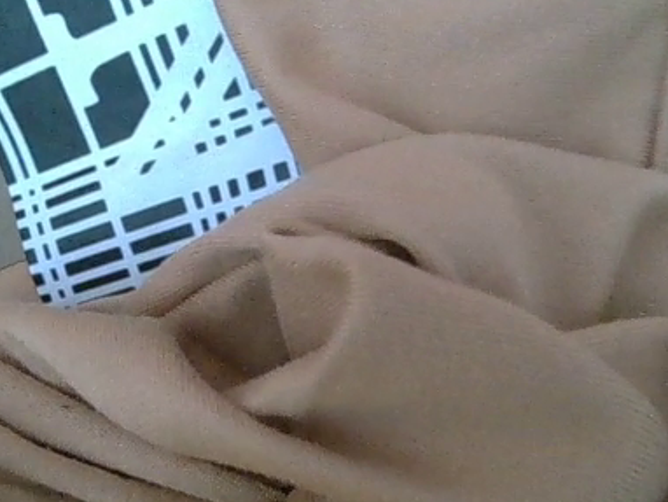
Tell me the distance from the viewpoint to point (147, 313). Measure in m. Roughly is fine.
0.10 meters
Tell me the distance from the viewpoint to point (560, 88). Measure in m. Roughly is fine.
0.08 meters
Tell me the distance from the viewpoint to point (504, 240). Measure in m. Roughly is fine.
0.08 meters
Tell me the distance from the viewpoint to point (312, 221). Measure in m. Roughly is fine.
0.08 meters
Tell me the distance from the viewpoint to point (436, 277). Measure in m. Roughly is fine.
0.08 meters
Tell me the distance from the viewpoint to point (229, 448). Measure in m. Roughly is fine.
0.08 meters
